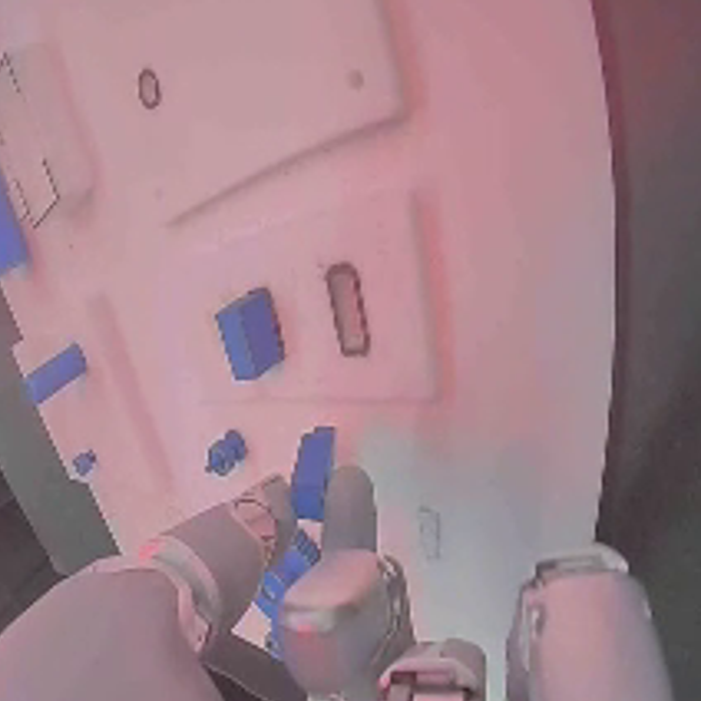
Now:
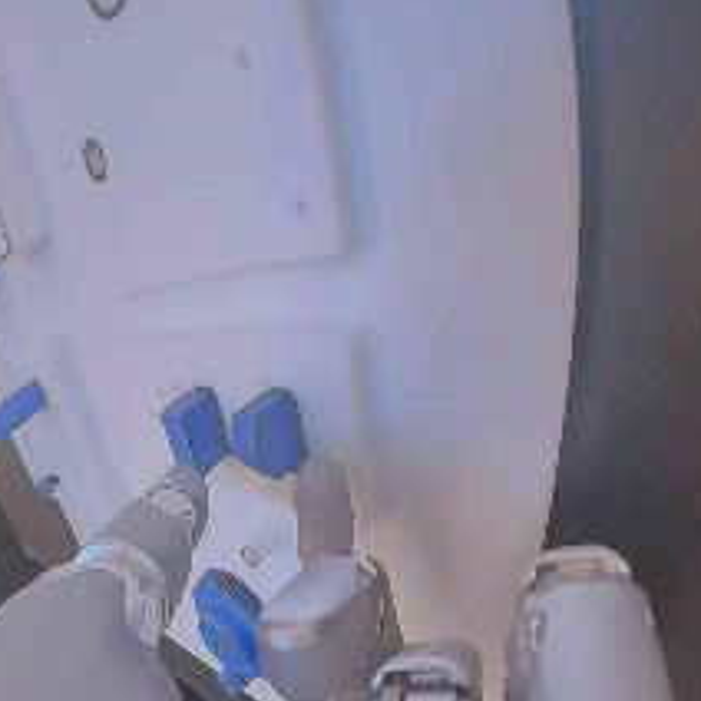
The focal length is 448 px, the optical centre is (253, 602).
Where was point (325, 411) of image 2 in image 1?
[389, 277]
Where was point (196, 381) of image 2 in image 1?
[249, 286]
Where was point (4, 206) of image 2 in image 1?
[51, 156]
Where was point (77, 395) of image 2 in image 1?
[118, 355]
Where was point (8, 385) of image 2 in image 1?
[44, 355]
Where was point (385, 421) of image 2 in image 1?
[448, 282]
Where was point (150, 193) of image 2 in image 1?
[205, 104]
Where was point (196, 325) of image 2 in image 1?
[250, 232]
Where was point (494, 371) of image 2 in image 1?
[551, 204]
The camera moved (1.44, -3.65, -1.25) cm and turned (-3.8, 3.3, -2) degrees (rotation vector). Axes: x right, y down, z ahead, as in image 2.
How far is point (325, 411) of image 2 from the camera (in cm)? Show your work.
Match in image 1: (389, 277)
Lens distortion: too large to triangulate
Depth by eye ~ 12.2 cm
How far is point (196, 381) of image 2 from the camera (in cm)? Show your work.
Match in image 1: (249, 286)
Lens distortion: too large to triangulate
Depth by eye ~ 15.3 cm
